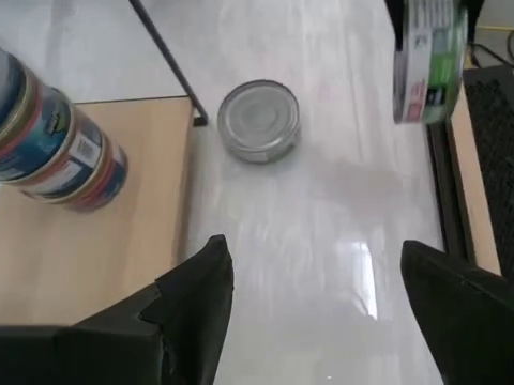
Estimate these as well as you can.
In the gripper's frame of reference, is the green-banded tin at (428, 59) up or down from the jaws' axis, and how much? No need to be exact. It's 6 centimetres up.
Tell me the sideways offset of the green-banded tin at (428, 59) relative to the end effector. No need to be exact. Should be 7 centimetres to the right.
how far from the silver lid at (259, 107) are the gripper tips right now
No need to be exact. It measures 28 centimetres.
What forward distance along the tool axis separates the fingertips from the green-banded tin at (428, 59)? No need to be exact. Close to 11 centimetres.
